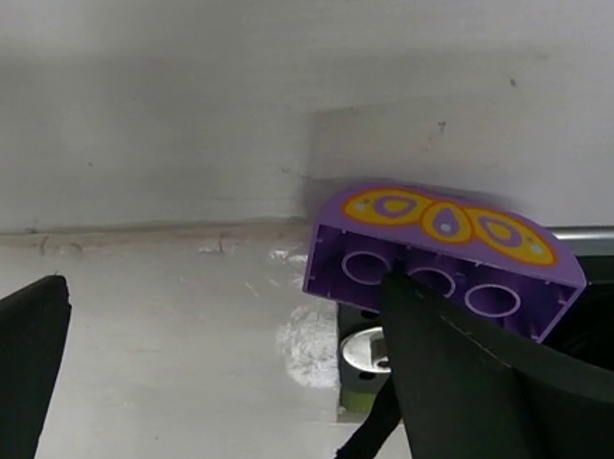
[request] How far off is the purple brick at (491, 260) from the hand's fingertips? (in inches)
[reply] Looks like 2.6 inches.
